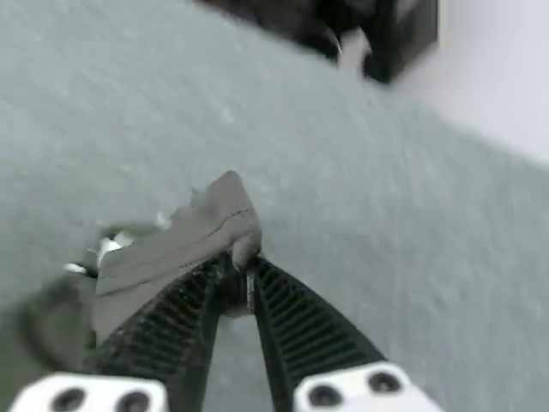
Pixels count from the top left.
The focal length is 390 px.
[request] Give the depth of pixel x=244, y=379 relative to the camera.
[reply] 0.285 meters.
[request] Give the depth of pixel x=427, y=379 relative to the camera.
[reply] 0.322 meters.
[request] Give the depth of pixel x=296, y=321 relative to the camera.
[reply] 0.099 meters.
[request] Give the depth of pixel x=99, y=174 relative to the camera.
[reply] 0.301 meters.
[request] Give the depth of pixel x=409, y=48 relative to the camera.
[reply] 0.891 meters.
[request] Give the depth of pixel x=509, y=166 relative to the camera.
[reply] 0.412 meters.
